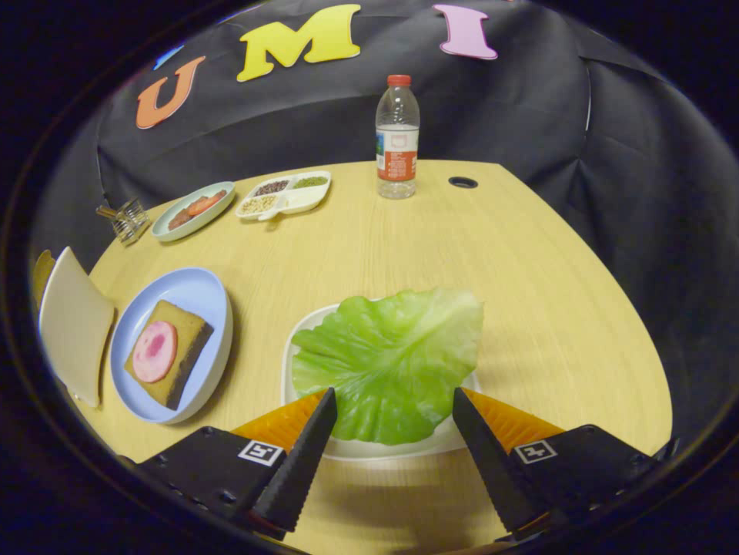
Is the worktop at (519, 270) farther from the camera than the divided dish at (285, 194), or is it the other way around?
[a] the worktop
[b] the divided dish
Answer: [b] the divided dish
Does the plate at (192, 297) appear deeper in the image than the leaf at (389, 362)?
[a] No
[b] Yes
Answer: [b] Yes
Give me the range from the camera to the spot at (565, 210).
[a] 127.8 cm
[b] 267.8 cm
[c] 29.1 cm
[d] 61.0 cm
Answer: [d] 61.0 cm
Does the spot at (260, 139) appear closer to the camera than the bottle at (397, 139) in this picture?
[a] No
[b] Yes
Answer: [a] No
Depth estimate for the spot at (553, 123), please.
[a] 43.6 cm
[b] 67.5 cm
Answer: [a] 43.6 cm
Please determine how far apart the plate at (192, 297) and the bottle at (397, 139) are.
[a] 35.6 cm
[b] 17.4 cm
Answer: [a] 35.6 cm
